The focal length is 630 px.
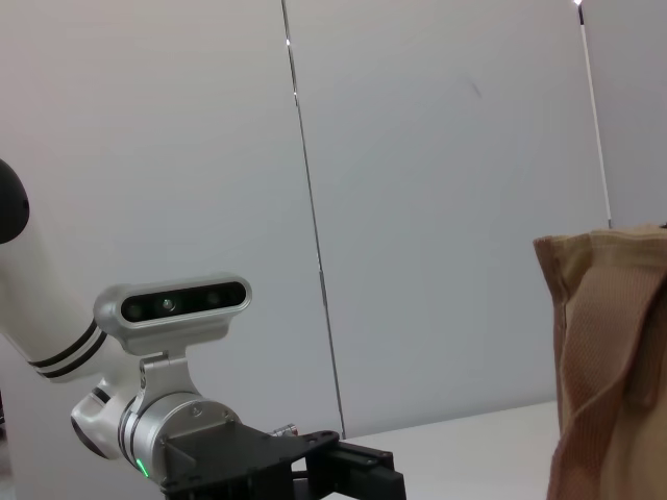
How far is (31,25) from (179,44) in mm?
174

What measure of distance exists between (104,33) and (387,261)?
0.450m

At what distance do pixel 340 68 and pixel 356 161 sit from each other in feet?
0.403

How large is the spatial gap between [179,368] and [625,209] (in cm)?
68.7

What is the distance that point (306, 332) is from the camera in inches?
31.61

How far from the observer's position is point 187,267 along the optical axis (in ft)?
2.578

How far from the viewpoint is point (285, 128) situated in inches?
31.75

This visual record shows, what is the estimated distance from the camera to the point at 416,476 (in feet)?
2.142

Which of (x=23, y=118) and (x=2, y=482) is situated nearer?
(x=23, y=118)

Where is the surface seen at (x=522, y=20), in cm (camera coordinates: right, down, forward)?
(24.4, -31.0, 85.4)

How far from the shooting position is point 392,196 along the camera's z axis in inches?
32.41

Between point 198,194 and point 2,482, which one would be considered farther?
point 2,482

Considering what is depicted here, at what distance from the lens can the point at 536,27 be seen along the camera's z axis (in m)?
0.856

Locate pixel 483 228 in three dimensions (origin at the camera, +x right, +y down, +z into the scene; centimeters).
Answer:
(18.9, -3.0, 83.8)

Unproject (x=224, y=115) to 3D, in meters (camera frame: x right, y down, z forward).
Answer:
(-0.146, -0.172, 0.798)

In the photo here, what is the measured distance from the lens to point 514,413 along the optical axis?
80.9 centimetres

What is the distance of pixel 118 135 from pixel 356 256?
33.1 cm

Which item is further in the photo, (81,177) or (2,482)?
(2,482)

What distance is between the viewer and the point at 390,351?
2.678 feet

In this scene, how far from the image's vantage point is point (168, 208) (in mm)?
785

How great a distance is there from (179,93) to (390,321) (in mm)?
393
